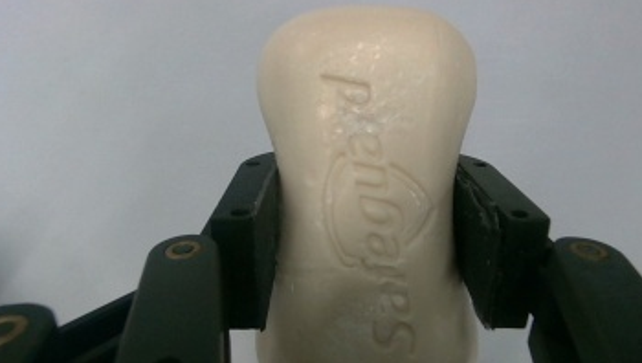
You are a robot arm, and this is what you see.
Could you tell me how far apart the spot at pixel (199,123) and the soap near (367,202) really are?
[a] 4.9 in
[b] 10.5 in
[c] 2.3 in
a
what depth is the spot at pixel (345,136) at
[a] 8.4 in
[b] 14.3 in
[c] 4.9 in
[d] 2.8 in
d
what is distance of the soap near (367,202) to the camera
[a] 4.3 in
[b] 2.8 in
b
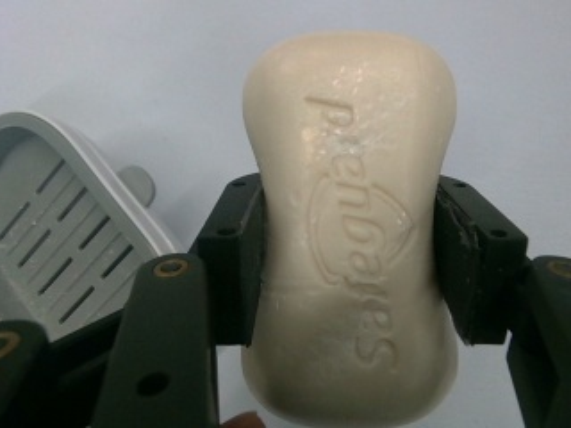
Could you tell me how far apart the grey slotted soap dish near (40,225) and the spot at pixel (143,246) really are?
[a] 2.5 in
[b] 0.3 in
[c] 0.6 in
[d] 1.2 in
a
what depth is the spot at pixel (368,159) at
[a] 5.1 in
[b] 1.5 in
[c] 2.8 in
c
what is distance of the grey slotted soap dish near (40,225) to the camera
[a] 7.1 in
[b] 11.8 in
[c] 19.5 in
a
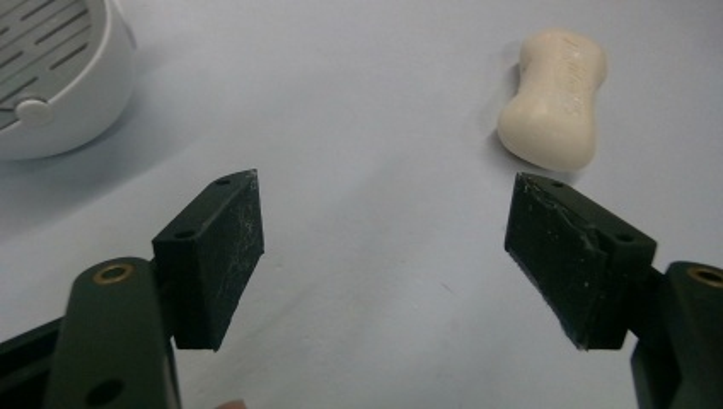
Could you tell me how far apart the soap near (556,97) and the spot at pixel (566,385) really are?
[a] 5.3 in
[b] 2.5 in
a
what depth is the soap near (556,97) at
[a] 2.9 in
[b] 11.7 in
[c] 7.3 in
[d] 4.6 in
c
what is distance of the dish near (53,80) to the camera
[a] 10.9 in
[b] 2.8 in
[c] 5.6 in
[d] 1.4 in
c
